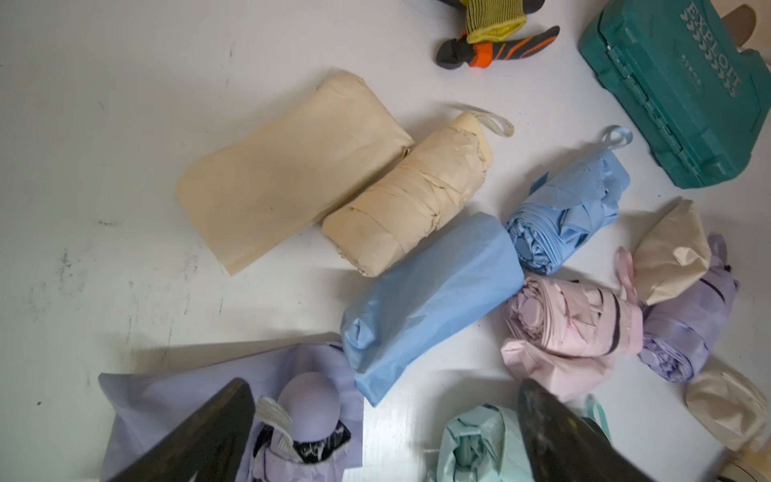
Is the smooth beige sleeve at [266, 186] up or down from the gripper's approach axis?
up
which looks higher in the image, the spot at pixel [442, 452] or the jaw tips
the jaw tips
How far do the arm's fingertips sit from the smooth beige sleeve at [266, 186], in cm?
18.0 cm
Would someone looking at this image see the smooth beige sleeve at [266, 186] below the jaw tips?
no
